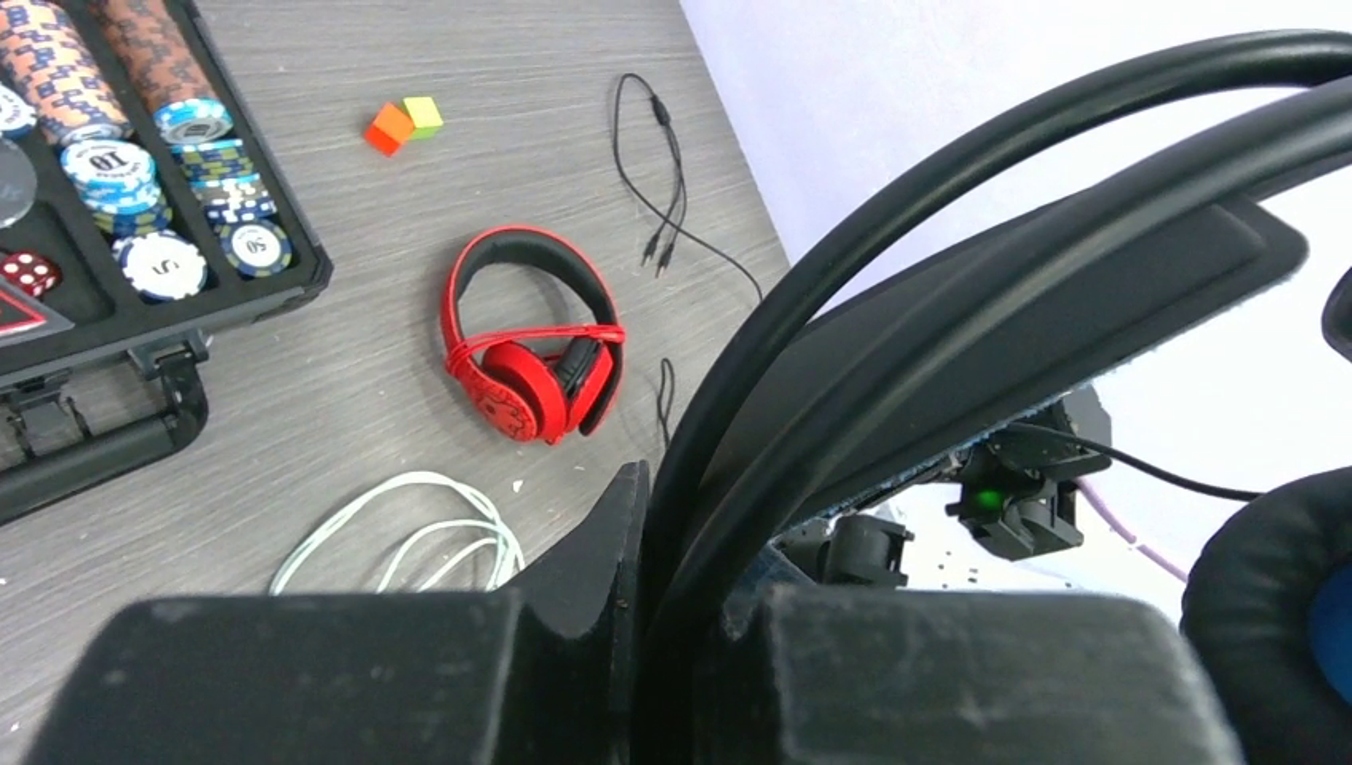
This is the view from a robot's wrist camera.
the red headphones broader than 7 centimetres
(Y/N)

Y

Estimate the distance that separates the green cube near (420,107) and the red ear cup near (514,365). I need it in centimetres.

23.4

